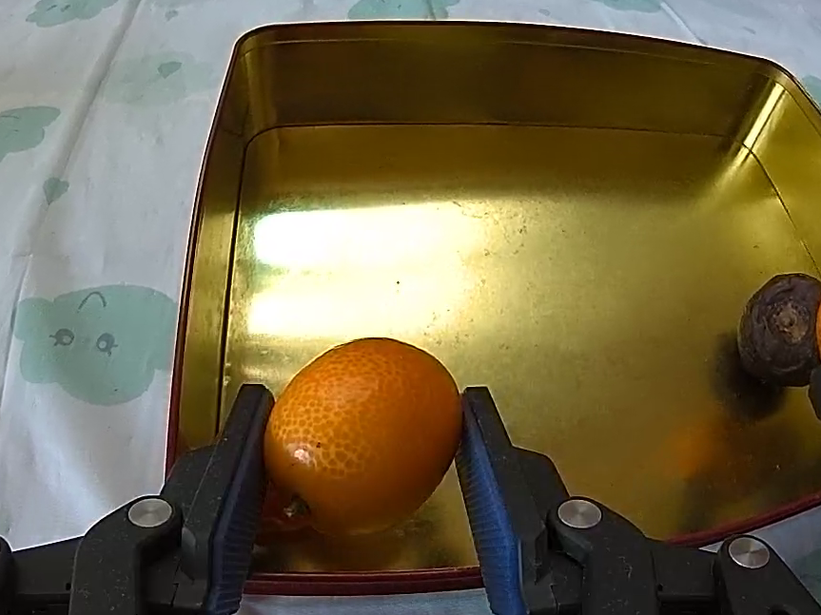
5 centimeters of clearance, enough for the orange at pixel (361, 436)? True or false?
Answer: true
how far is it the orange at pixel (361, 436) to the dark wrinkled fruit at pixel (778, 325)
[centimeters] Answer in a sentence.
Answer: The orange at pixel (361, 436) and the dark wrinkled fruit at pixel (778, 325) sit about 14.7 centimeters from each other.
